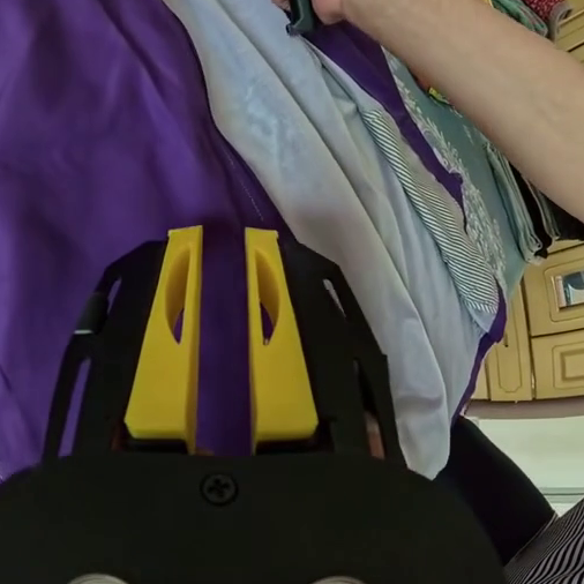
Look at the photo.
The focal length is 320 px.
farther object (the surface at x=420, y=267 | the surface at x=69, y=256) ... surface at x=420, y=267
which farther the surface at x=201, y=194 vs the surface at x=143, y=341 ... surface at x=201, y=194
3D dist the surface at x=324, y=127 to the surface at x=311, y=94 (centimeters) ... 2.9
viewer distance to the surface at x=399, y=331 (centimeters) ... 23.7
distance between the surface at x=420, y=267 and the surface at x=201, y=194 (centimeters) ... 23.3
